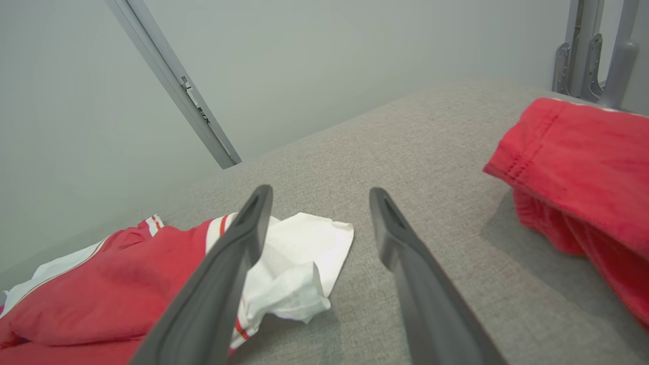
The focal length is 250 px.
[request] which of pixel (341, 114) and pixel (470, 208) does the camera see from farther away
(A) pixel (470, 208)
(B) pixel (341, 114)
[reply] B
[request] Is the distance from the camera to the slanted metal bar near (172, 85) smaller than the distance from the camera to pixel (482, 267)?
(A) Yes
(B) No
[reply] B
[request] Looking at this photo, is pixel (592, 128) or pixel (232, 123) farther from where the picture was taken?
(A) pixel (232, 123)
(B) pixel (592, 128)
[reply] A
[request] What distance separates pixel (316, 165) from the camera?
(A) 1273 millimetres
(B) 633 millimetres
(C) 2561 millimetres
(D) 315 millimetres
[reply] D
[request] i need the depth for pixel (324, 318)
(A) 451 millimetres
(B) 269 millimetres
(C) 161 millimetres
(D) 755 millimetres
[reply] C
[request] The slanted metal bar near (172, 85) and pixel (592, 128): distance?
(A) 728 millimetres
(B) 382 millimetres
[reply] A
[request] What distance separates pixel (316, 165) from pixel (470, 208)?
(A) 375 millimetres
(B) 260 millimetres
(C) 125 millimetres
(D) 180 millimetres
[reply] D
